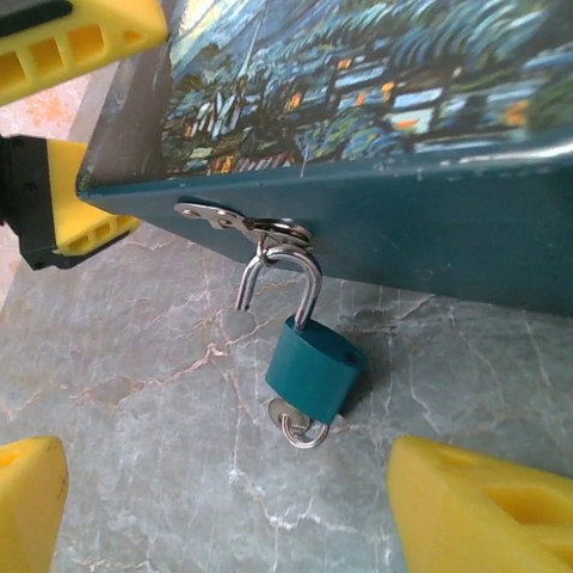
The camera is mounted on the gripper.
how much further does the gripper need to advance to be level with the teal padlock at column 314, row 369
approx. 4 cm
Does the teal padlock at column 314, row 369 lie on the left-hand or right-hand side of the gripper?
right
